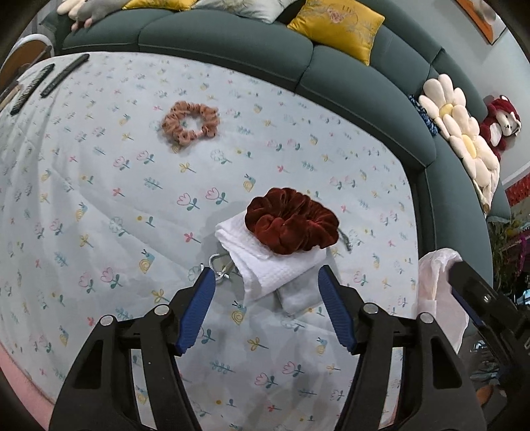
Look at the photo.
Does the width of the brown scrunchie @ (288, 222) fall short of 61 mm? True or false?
false

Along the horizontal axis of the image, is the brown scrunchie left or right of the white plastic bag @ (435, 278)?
left

